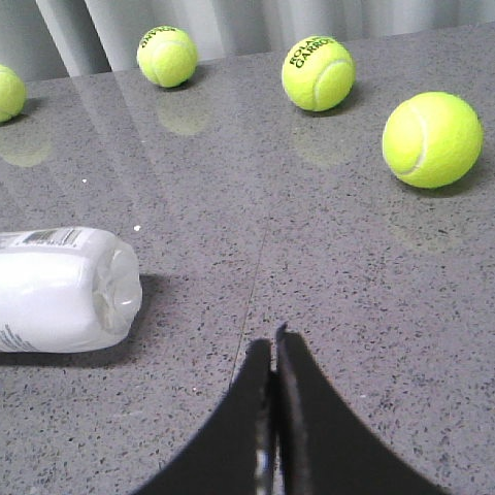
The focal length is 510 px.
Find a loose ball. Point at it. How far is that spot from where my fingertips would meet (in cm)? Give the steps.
Where the fingertips would meet: at (281, 374), depth ≈ 11.7 cm
Loose ball: at (430, 138), depth ≈ 33.4 cm
Forward = object depth − fingertip depth = 33.4 − 11.7 = 21.7 cm
Right of the fingertips ≈ 10.4 cm
Down from the fingertips ≈ -9.5 cm
Straight-line distance = √(forward² + right² + down²) = √(21.7² + 10.4² + (-9.5)²) = 25.9 cm
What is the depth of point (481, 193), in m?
0.359
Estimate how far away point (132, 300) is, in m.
0.314
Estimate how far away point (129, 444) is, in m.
0.262
